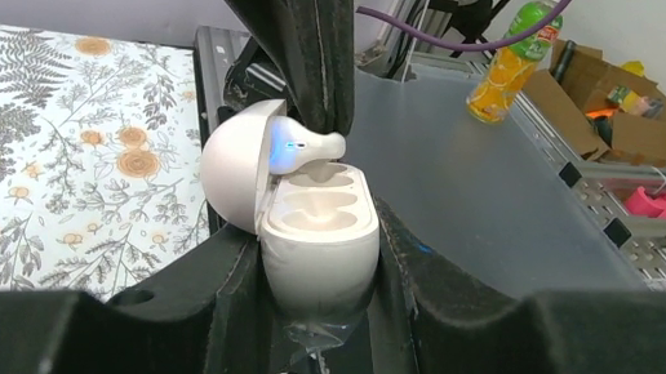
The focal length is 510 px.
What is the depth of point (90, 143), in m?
0.501
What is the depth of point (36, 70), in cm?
56.0
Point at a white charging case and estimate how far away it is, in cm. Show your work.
Location: (312, 217)
Opposite edges: (236, 115), (362, 301)
Apparent size = √((362 - 236)² + (301 - 115)²) = 225 px
Actual size ≈ 4.7 cm
Depth = focal length · actual size / apparent size = 510 · 4.7 / 225 = 10.7 cm
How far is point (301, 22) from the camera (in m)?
0.129
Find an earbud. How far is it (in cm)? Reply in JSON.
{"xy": [298, 146], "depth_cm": 12.6}
